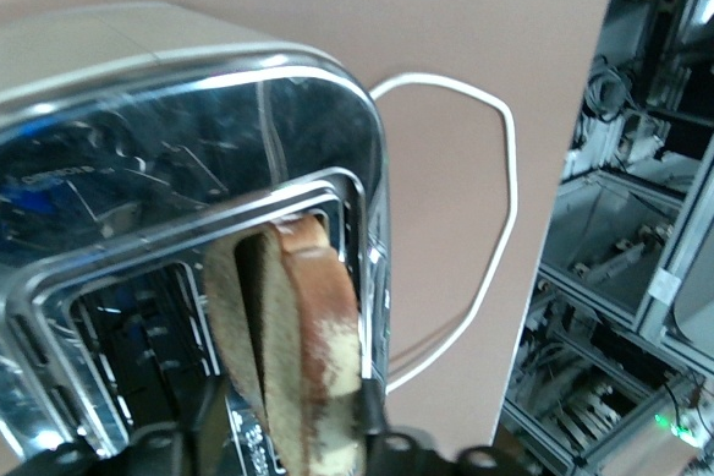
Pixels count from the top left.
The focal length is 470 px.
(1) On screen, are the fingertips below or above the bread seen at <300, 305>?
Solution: The fingertips appear below the bread seen at <300, 305> in the 2D image.
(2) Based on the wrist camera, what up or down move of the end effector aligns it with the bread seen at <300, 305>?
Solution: Move 3.9 cm up.
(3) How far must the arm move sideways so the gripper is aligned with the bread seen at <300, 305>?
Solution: 0.3 cm right, approximately.
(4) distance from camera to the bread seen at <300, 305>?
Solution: 14.5 cm.
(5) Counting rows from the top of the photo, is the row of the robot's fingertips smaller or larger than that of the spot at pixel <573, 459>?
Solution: The row number is smaller for the robot's fingertips.
